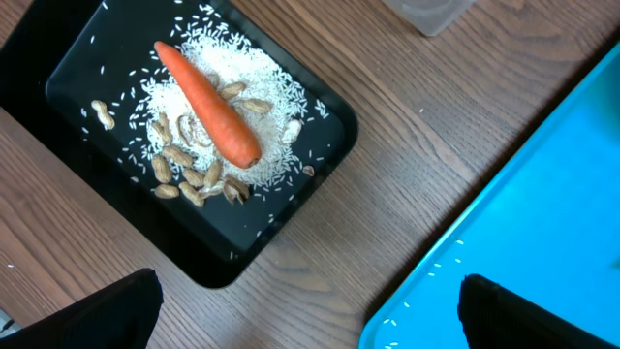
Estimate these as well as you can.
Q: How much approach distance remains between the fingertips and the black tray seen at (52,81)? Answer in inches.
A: Estimated 8.9 in.
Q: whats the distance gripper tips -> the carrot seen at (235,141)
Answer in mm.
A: The fingertips are 164 mm from the carrot seen at (235,141).
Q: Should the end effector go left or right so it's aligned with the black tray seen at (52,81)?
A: It's left for the black tray seen at (52,81).
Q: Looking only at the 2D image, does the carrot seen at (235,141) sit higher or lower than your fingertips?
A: In the 2D image, the carrot seen at (235,141) appears higher than the fingertips.
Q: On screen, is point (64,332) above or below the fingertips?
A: Point (64,332) appears below the fingertips in the shot.
